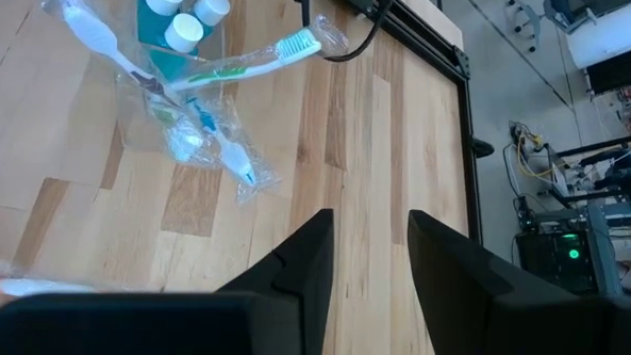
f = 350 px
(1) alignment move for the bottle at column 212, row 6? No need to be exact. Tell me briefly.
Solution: Go 4 inches left and 3 inches up.
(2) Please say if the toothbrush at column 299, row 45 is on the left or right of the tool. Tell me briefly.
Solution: Hmm, left.
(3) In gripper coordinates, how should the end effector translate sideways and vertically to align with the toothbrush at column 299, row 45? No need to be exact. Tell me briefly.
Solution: Go 1 inch left and 2 inches up.
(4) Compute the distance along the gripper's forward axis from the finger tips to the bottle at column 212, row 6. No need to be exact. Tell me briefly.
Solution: 8 inches or so.
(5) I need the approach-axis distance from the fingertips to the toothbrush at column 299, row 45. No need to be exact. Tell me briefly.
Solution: 5 inches or so.
